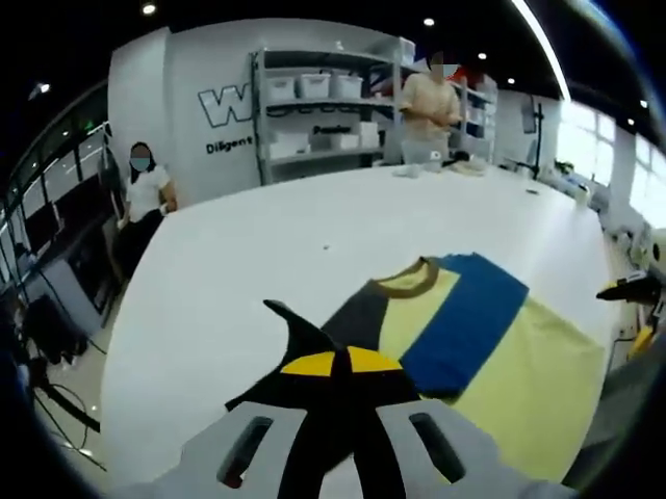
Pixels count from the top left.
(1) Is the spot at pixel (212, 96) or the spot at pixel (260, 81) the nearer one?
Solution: The spot at pixel (260, 81)
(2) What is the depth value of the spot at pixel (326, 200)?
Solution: Approx. 0.69 meters
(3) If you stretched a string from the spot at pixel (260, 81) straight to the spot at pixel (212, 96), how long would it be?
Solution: Approx. 0.78 meters
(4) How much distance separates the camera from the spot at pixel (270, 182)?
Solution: Approx. 1.96 meters
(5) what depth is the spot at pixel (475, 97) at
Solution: Approx. 2.85 meters
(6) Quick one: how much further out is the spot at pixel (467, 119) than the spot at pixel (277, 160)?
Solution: Approx. 1.01 meters
